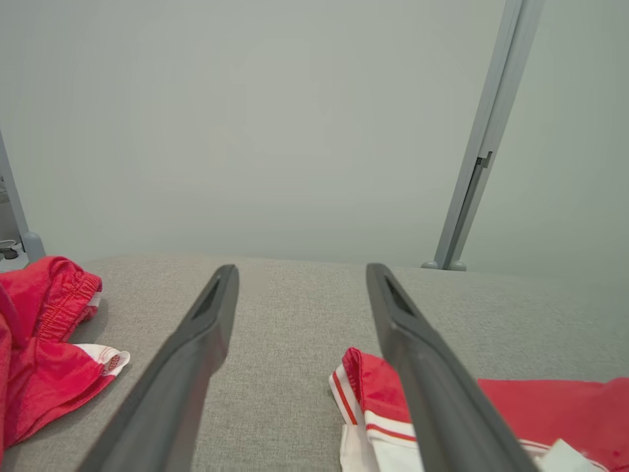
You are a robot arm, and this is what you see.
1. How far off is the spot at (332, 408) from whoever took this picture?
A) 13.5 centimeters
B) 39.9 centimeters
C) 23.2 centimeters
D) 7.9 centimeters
C
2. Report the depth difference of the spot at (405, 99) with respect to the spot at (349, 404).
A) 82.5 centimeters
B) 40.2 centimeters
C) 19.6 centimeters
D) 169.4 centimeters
B
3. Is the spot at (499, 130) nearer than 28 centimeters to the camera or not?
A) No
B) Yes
A
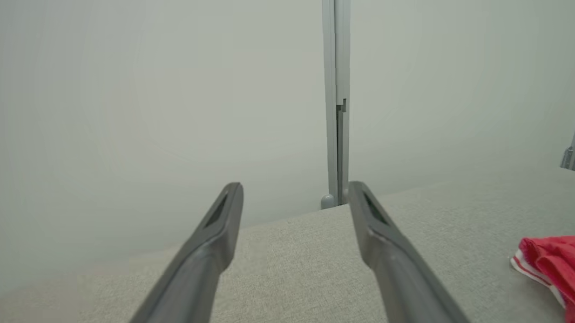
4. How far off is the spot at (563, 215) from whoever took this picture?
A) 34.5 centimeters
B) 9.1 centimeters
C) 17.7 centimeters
A
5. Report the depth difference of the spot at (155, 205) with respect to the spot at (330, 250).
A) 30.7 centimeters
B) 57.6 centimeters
A
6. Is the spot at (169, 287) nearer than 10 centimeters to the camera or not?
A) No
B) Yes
B
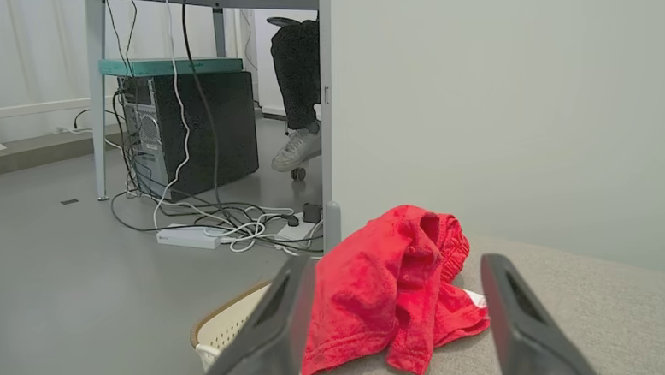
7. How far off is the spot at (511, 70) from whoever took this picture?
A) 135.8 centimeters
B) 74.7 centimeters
B
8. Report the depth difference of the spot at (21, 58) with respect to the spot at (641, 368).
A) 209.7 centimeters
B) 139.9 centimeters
A
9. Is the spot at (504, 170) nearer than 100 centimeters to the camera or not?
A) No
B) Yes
B
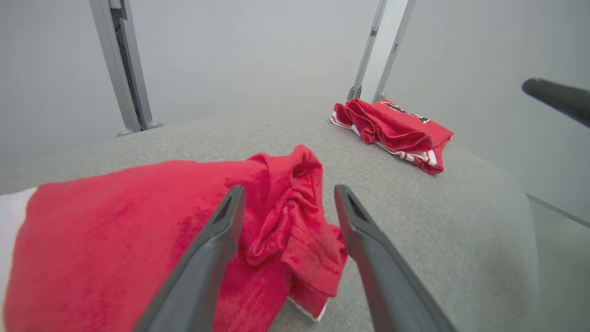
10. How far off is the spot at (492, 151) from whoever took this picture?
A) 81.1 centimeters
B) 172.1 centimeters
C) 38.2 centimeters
A
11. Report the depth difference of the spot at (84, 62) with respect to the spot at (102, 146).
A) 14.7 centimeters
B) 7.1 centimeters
A
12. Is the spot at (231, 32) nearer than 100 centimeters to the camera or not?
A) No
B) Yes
B
